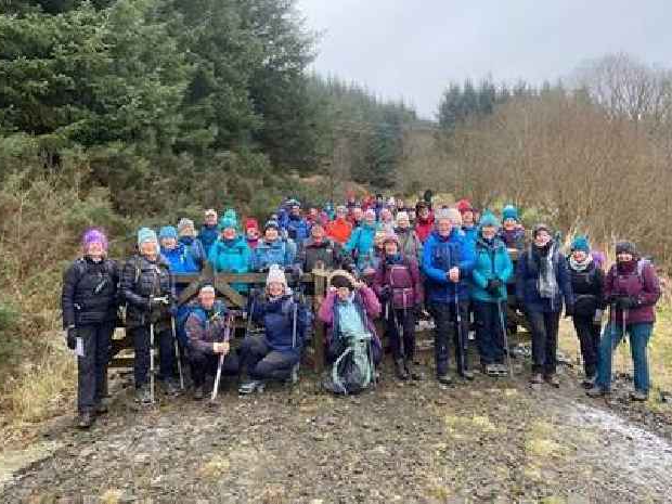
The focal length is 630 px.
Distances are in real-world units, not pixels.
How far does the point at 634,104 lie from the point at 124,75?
1456 cm

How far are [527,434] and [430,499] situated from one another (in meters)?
1.64

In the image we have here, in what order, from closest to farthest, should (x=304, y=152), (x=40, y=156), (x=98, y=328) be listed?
(x=98, y=328), (x=40, y=156), (x=304, y=152)

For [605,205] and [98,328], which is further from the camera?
[605,205]

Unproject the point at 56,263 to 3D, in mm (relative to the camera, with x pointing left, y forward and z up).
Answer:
(4271, 9785, -183)

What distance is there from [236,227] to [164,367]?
7.29 feet

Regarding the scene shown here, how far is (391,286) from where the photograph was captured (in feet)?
23.9

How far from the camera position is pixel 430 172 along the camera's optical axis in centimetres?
3524

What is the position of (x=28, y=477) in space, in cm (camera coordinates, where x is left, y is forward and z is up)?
(258, 537, -189)

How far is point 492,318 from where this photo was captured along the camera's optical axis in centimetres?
777

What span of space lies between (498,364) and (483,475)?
278cm

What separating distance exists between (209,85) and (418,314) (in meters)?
13.5

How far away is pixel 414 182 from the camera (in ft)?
126

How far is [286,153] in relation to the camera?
24.8 m

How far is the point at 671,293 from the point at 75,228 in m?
11.7

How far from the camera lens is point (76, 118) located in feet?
38.8

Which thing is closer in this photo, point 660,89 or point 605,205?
point 605,205

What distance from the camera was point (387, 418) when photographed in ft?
20.6

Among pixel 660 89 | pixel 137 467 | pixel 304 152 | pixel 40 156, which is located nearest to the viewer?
pixel 137 467

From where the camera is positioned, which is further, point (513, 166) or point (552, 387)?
point (513, 166)

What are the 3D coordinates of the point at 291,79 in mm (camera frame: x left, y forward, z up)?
(1683, 23759, 6454)

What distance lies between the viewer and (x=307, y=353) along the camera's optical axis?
7751mm

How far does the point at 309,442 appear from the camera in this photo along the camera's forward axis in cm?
571
